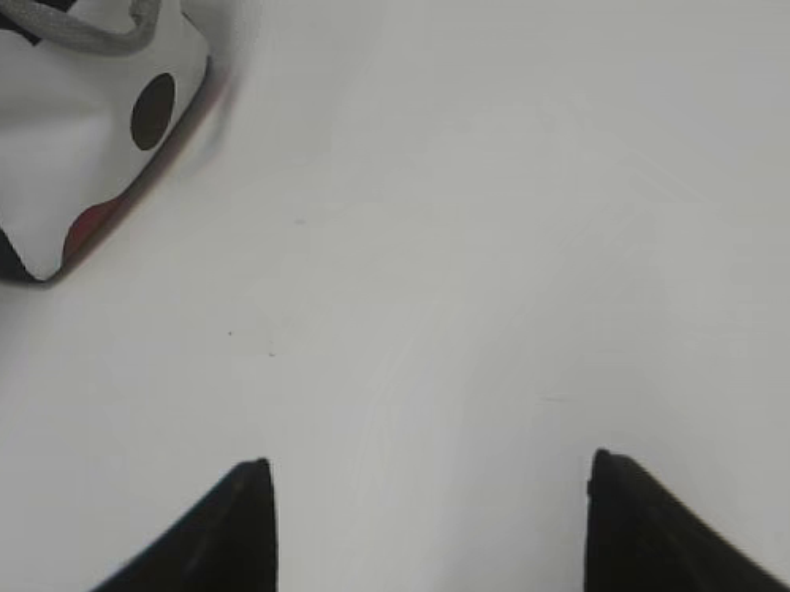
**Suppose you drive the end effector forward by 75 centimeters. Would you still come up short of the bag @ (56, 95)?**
no

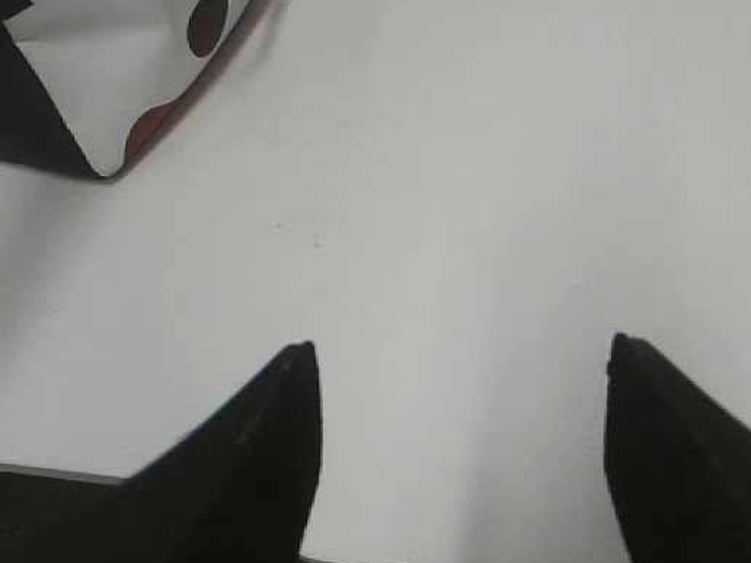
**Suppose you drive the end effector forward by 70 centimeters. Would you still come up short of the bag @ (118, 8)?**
no

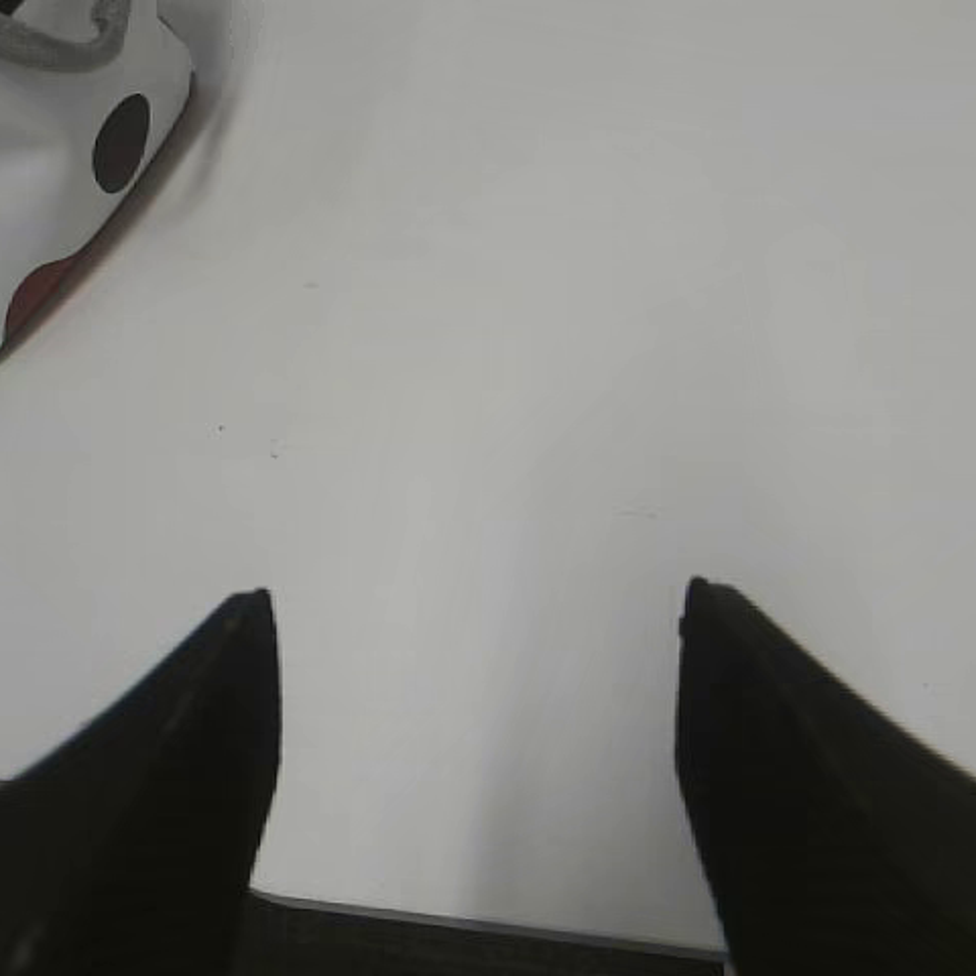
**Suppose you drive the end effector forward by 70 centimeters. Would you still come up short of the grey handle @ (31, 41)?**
no

